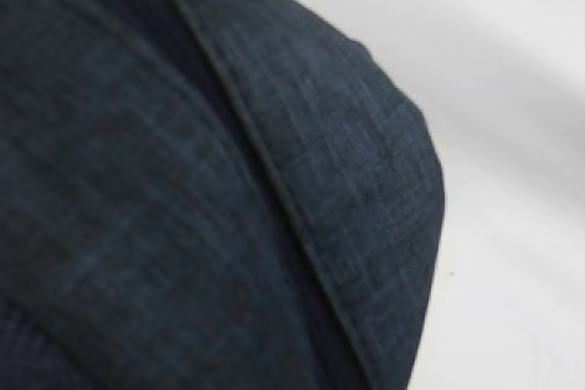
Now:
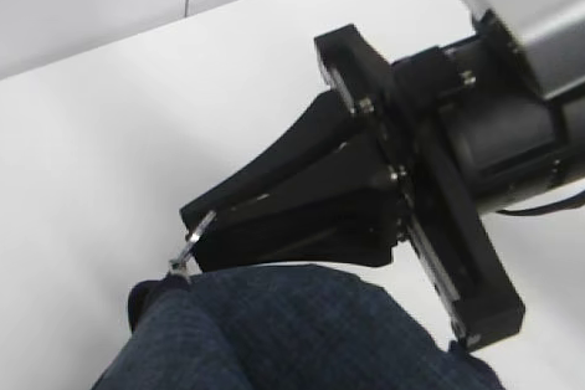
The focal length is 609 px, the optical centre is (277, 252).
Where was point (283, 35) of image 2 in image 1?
out of view
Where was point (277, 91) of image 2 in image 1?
out of view
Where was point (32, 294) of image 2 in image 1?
out of view
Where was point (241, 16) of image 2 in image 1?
out of view
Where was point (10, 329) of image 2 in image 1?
out of view
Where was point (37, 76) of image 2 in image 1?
out of view
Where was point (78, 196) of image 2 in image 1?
out of view
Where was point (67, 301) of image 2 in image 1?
out of view
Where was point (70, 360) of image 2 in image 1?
out of view
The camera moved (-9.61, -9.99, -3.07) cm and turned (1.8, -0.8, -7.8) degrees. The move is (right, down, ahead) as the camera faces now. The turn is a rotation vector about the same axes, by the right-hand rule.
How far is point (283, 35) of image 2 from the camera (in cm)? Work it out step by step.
Match in image 1: out of view, so can't triangulate
Depth by eye ≈ 52.3 cm
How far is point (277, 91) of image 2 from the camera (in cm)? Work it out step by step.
Match in image 1: out of view, so can't triangulate
Depth by eye ≈ 48.8 cm
